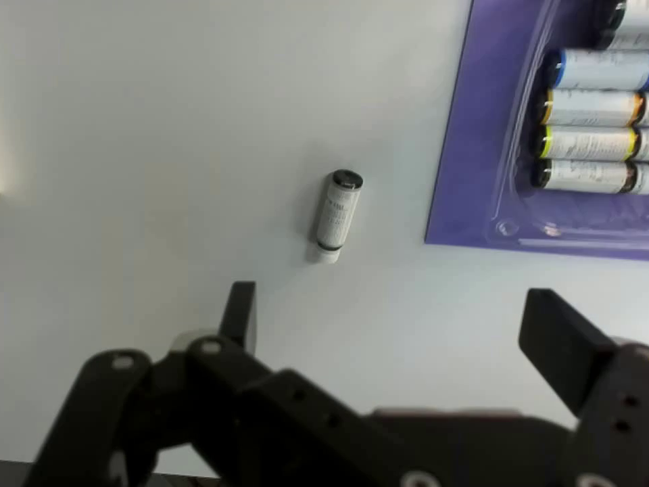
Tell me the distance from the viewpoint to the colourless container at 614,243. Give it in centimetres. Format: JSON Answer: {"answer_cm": 40.8}
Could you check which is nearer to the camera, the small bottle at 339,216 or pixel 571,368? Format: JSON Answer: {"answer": "pixel 571,368"}
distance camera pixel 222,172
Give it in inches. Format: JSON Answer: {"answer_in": 15.5}
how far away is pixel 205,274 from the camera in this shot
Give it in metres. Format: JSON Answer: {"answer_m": 0.454}
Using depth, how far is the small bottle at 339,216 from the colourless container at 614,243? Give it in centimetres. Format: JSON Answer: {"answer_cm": 22.2}
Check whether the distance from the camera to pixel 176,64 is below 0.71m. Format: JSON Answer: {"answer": true}
